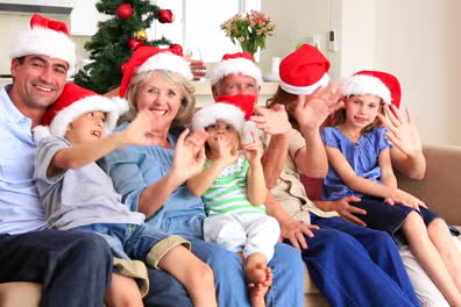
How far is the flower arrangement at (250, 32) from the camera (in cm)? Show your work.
Opposite edges: (231, 16), (264, 47)
True size ~ 27.6 cm
Apparent size = sqrt((264 - 231)**2 + (47 - 16)**2) = 45 px
Focal length ~ 710 px
Depth = focal length * true size / apparent size = 710 * 27.6 / 45 = 435.5 cm
